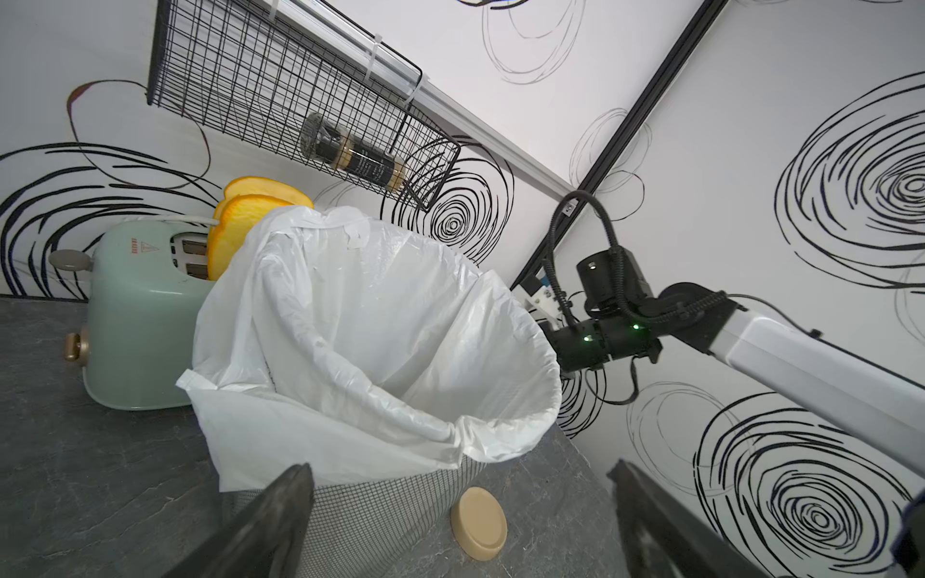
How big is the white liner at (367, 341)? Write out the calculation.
Actual span: about 28.8 cm
Edge pixels: (193, 355), (539, 329)
Apparent span = sqrt((539 - 193)^2 + (355 - 329)^2) = 347 px
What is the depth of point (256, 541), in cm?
6.8
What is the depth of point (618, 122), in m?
0.755
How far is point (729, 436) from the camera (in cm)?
58.4
